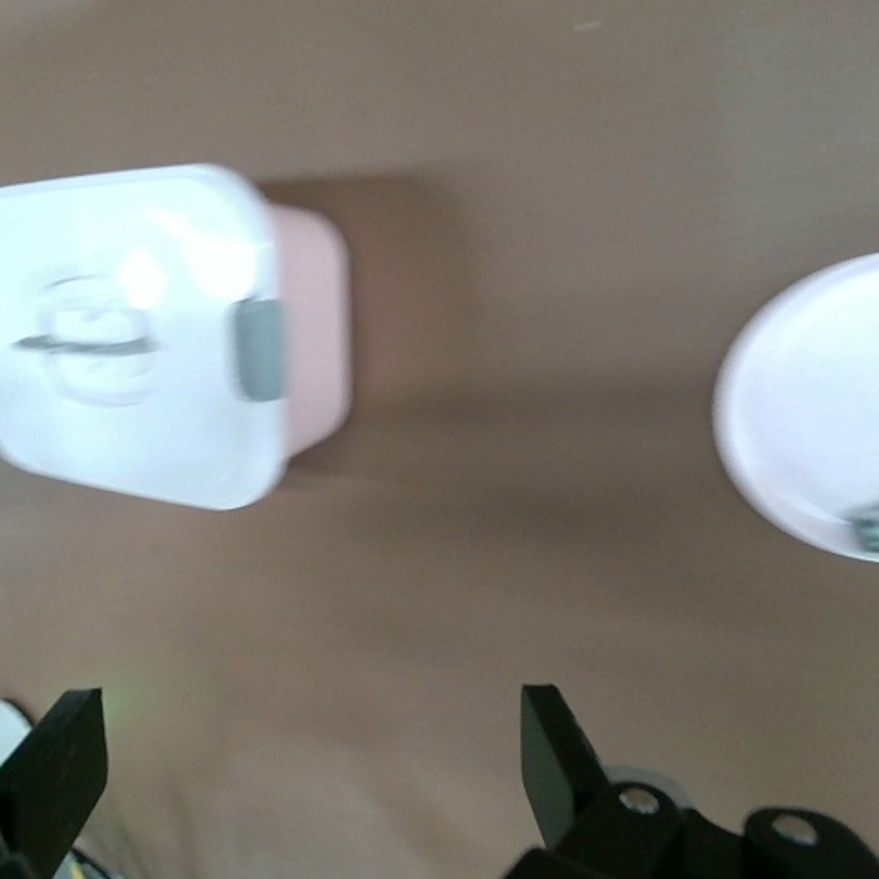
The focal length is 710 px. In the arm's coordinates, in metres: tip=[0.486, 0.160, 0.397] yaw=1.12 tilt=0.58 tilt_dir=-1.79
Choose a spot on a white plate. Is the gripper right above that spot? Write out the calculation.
White plate: pixel (828, 385)
Spot straight below the gripper: (648, 407)
Offset right in the picture ~ 0.104 m
Offset up in the picture ~ 0.024 m
Picture right, in the arm's axes = (cos(yaw), sin(yaw)) = (cos(1.12), sin(1.12)) = (0.436, 0.900)
Picture up, in the arm's axes = (-sin(yaw), cos(yaw)) = (-0.900, 0.436)
Move = offset right * picture right + offset up * picture up = 0.104 * (0.436, 0.900) + 0.024 * (-0.900, 0.436) = (0.024, 0.104) m
Target = tip + move = (0.486, 0.160) + (0.024, 0.104) = (0.510, 0.264) m
Distance to move = sqrt(0.024**2 + 0.104**2) = 0.107 m
Lined up (within 0.02 m)? 0.107 >= 0.02, so no
